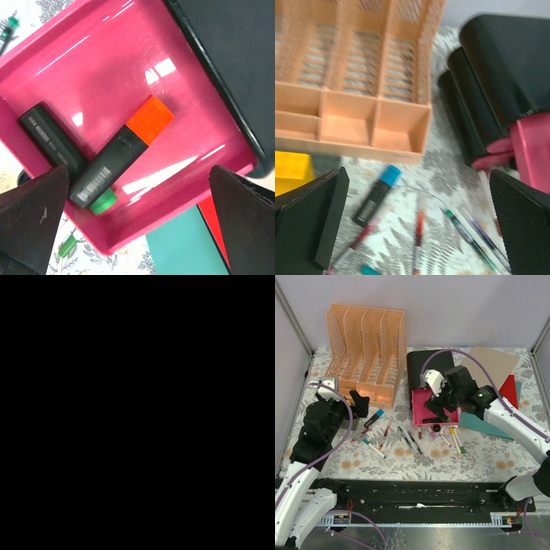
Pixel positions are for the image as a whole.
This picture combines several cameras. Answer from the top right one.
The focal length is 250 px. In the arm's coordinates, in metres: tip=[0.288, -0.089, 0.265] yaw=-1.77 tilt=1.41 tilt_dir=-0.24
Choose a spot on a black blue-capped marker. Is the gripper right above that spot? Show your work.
Black blue-capped marker: pixel (377, 194)
Going straight down, the gripper lands at: (374, 238)
Gap right in the image ≈ -0.004 m
Gap up in the image ≈ 0.059 m
Image right, in the arm's axes = (cos(yaw), sin(yaw)) = (cos(-1.77), sin(-1.77)) = (-0.198, -0.980)
Image up, in the arm's axes = (-sin(yaw), cos(yaw)) = (0.980, -0.198)
Move = gap right × image right + gap up × image up = -0.004 × (-0.198, -0.980) + 0.059 × (0.980, -0.198) = (0.059, -0.008) m
New position = tip + move = (0.288, -0.089) + (0.059, -0.008) = (0.347, -0.097) m
Length of the move = √(0.059² + (-0.008)²) = 0.060 m
Lined up (within 0.02 m)? 0.060 ≥ 0.02, so no
